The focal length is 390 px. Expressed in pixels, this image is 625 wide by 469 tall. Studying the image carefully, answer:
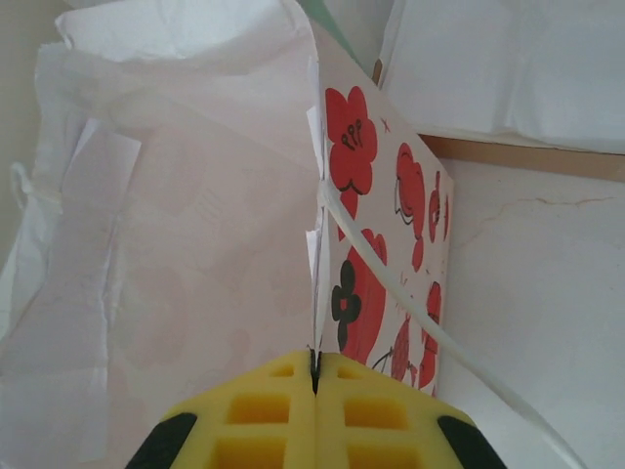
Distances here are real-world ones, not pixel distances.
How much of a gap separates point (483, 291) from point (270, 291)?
0.618 feet

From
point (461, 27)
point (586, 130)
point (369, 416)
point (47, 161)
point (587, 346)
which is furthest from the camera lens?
point (461, 27)

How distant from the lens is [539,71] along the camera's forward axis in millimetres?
270

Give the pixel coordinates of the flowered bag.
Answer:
[376,283]

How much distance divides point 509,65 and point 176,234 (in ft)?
0.857

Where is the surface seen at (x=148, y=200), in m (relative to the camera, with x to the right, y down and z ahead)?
(-0.088, -0.018, 0.207)

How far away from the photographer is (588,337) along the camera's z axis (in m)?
0.274

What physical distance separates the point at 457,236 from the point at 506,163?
70 mm

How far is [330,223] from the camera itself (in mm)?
77

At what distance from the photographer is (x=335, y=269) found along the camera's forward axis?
0.078 metres

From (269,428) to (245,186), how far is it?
0.504 feet

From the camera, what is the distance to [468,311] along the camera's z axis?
310 mm

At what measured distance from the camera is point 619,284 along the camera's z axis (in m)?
0.271

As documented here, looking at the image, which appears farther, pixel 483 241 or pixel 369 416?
pixel 483 241

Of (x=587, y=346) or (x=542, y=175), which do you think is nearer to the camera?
(x=587, y=346)

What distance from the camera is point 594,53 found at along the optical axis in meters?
0.260

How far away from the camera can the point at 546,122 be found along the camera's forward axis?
0.861 feet

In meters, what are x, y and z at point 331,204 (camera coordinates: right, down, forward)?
(0.004, -0.006, 0.078)
